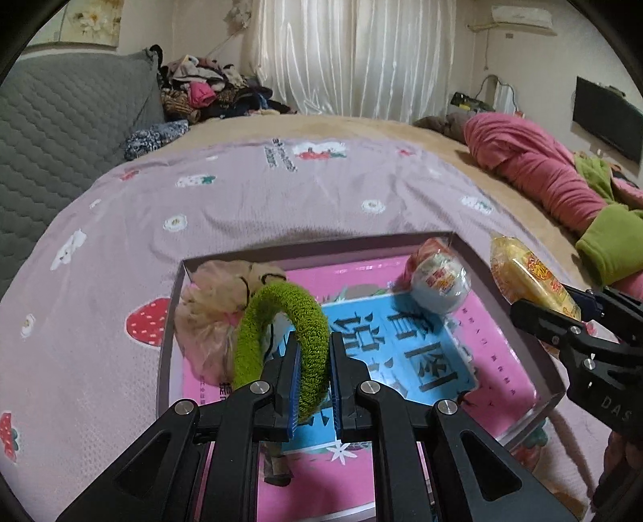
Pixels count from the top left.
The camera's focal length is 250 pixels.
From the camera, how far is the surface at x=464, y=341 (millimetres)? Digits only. 188
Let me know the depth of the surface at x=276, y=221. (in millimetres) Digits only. 292
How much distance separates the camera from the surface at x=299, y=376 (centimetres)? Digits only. 9.9
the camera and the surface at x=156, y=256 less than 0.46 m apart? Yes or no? yes
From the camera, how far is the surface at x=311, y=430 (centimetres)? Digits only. 13.8
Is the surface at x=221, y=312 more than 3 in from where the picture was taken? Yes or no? yes
